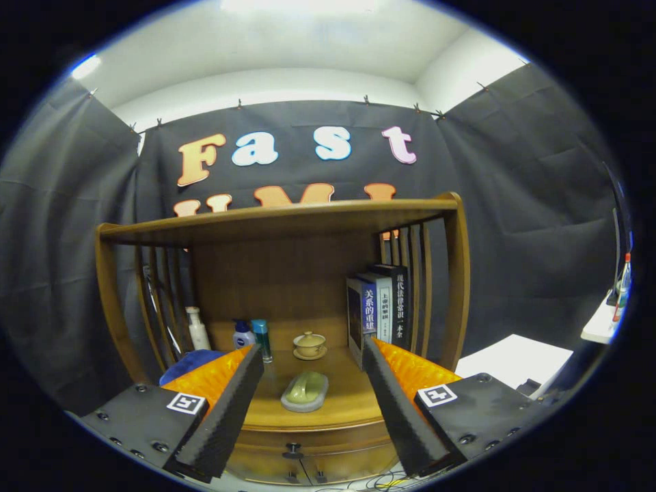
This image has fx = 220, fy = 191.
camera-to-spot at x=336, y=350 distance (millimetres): 589
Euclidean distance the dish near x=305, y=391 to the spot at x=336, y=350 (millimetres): 285
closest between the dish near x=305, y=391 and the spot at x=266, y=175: dish near x=305, y=391
